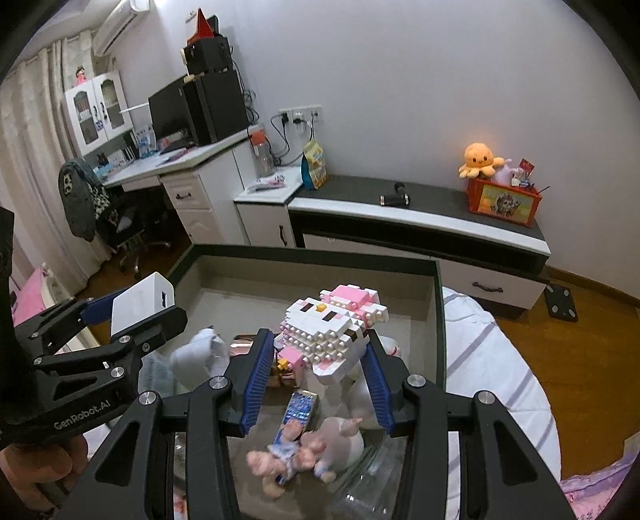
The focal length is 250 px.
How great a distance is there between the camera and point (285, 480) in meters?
0.118

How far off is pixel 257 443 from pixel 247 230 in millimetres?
1213

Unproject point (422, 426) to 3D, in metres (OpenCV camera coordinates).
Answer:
(0.030, 0.042, 0.054)

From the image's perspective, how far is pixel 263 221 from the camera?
1.175 metres

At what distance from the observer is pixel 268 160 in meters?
1.225

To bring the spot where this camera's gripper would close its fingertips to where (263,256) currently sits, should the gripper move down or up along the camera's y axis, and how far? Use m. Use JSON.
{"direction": "up", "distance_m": 0.056}

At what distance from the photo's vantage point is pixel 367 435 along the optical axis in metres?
0.154

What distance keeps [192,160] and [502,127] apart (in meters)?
1.368

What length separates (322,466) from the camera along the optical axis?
0.107m

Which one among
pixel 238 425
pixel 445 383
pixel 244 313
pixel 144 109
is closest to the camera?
pixel 238 425

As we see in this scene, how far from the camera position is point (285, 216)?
1102 mm

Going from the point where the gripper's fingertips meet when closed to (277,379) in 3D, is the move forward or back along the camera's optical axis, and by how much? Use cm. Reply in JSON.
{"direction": "forward", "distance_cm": 4.1}

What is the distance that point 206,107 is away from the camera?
2.880ft

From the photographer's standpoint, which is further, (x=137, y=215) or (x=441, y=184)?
(x=137, y=215)

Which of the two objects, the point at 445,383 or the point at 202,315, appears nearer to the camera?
the point at 445,383

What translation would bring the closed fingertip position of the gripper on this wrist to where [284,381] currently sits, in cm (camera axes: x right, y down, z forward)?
(-2.4, 4.3, 4.2)

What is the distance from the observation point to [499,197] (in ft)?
2.502

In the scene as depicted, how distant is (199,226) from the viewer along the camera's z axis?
1.155 metres

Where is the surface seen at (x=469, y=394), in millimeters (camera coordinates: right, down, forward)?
(131, 101, 161)

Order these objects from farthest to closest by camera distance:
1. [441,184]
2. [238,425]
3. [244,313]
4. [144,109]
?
1. [144,109]
2. [441,184]
3. [244,313]
4. [238,425]

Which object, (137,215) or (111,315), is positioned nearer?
(111,315)

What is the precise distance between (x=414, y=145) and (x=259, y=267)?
3.474 feet

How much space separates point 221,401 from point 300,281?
201 millimetres

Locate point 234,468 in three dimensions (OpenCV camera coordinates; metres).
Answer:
(-0.065, 0.155, 0.145)

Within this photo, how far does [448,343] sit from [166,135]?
1.842 meters

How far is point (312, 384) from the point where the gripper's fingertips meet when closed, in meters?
0.084

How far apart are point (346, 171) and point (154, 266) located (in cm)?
152.0
